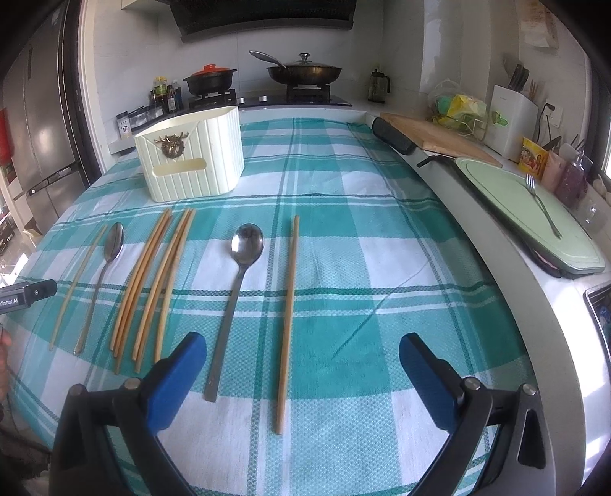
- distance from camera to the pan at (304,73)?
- About 68 cm from the camera.
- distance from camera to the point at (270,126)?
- About 65 cm from the camera.
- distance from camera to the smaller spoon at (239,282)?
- About 22 cm from the camera.
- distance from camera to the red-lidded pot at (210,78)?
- About 70 cm from the camera.
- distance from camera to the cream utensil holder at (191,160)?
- About 29 cm from the camera.
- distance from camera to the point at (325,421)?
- About 13 cm from the camera.
